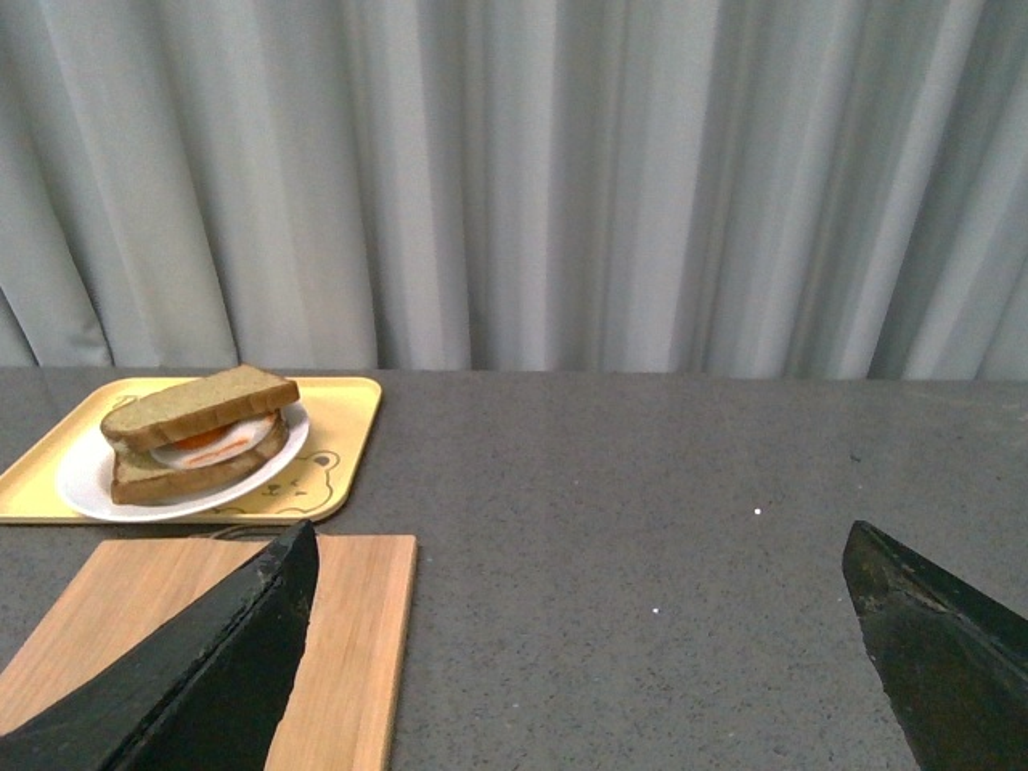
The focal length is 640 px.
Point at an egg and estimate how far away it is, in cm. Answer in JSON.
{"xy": [227, 442], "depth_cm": 52.0}
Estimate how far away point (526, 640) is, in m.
0.422
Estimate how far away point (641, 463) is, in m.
0.592
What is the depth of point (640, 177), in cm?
66.3
